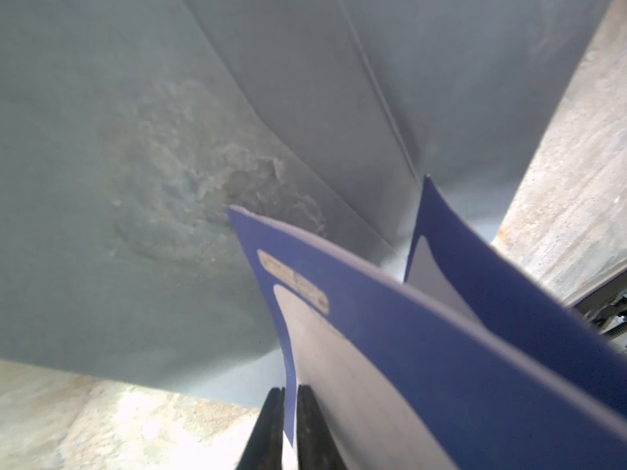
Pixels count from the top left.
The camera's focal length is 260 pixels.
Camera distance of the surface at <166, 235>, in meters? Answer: 0.065 m
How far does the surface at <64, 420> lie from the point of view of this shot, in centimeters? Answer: 7.4 cm
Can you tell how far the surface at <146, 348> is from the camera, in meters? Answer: 0.077 m
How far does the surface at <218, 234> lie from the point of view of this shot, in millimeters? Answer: 72 mm
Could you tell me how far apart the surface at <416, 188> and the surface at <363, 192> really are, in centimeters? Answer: 2.3 cm
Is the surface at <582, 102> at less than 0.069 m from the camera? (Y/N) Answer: N
